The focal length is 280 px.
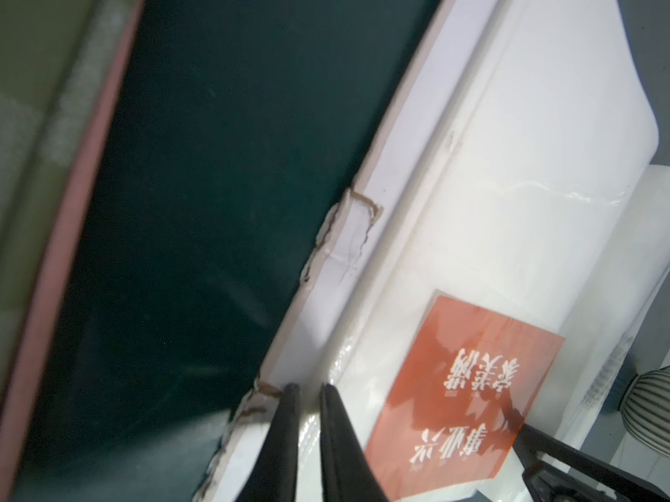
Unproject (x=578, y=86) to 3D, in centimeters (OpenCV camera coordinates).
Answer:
(9.4, -6.0, 11.6)

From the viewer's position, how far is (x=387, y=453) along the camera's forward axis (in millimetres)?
124

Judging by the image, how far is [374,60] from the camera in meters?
0.075

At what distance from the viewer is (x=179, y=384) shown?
2.80 inches

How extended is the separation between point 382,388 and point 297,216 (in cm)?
7.2

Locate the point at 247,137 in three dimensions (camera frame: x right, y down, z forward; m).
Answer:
(-0.021, -0.025, 0.064)

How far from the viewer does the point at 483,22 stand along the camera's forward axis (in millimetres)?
86

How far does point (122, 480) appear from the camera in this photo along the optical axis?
0.230 ft

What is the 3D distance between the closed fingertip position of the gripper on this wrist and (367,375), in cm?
2.1

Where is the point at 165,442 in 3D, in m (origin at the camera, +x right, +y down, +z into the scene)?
(-0.046, 0.049, 0.074)

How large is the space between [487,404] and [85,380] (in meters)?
0.174

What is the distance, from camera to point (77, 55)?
43 millimetres

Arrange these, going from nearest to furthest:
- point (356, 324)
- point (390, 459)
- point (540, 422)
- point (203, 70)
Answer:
point (203, 70) < point (356, 324) < point (390, 459) < point (540, 422)

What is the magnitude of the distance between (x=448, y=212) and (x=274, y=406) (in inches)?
3.24

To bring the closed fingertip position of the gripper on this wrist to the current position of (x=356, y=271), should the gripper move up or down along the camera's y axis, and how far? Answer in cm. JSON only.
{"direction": "up", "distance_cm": 4.3}

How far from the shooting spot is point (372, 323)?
96mm

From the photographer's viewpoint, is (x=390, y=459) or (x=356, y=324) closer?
(x=356, y=324)

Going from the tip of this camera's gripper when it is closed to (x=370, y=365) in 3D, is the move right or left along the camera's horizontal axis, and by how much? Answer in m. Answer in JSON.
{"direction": "right", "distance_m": 0.020}

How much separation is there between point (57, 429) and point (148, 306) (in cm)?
3.2

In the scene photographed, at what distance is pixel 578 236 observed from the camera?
153mm

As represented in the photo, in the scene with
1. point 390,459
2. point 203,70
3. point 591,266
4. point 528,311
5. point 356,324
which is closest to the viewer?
point 203,70

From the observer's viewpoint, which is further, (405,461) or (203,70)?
(405,461)

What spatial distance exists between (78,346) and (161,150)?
0.043 metres

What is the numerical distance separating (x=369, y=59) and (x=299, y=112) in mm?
24

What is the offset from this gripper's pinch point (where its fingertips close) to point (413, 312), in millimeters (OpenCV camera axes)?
(36, -28, 10)

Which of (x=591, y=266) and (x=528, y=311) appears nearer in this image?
(x=528, y=311)

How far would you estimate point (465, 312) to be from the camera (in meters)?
0.122
